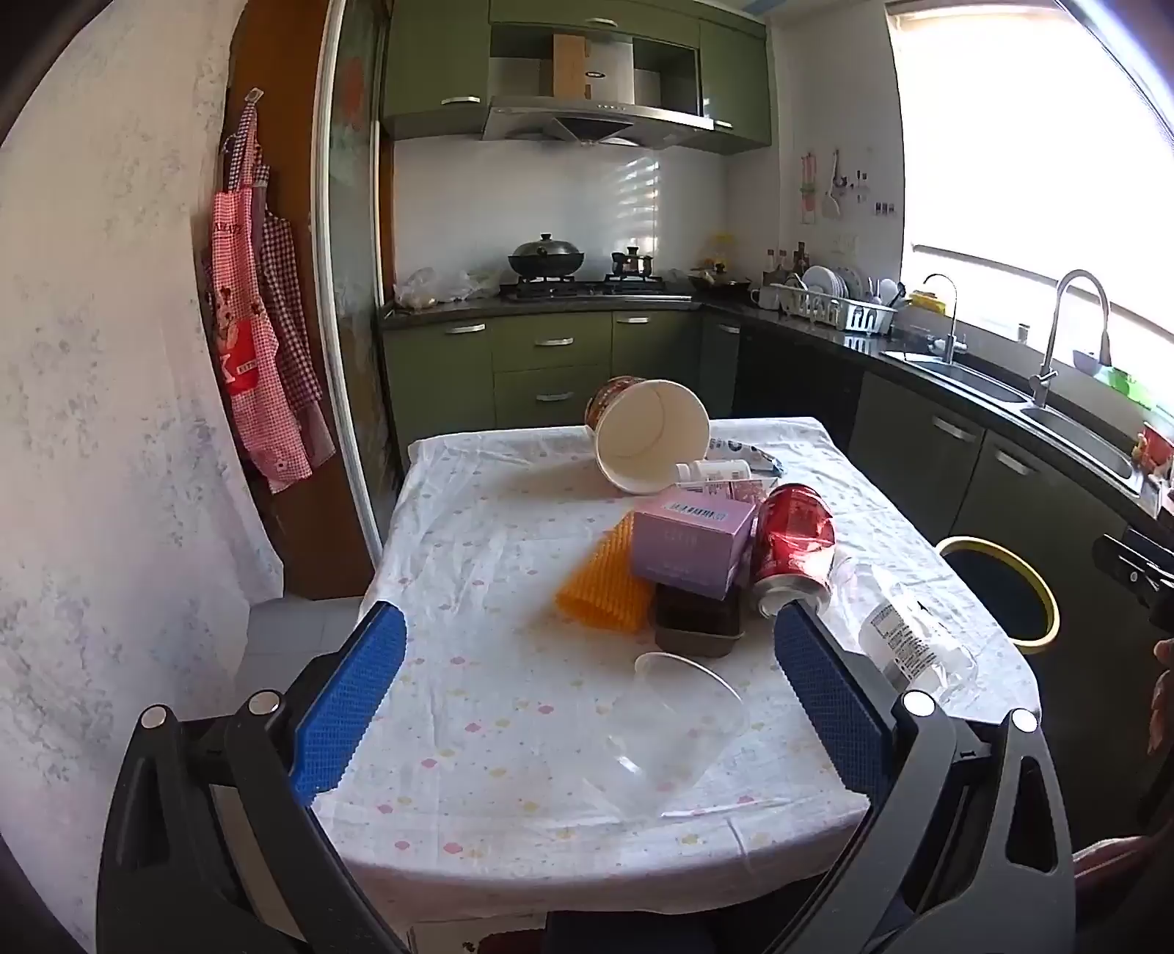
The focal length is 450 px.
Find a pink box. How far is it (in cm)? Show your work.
Location: (690, 538)
Endpoints: (633, 526), (741, 553)
Size in pixels = √((741 - 633)² + (553 - 526)²) = 111 px
Real size ≈ 8.3 cm
Distance from the camera = focal length · real size / size in pixels = 450 · 8.3 / 111 = 33.6 cm
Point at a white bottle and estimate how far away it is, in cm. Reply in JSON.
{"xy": [731, 468], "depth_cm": 47.7}
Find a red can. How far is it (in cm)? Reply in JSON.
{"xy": [792, 538], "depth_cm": 32.9}
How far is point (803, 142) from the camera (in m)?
1.46
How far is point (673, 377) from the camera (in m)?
1.83
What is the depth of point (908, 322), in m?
1.26
